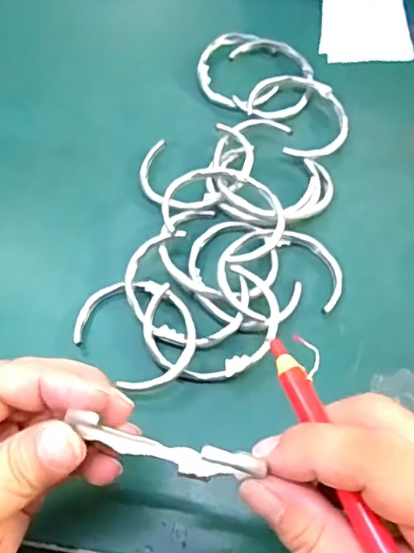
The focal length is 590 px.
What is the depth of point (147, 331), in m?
0.294
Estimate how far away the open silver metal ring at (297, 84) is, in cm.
36.7
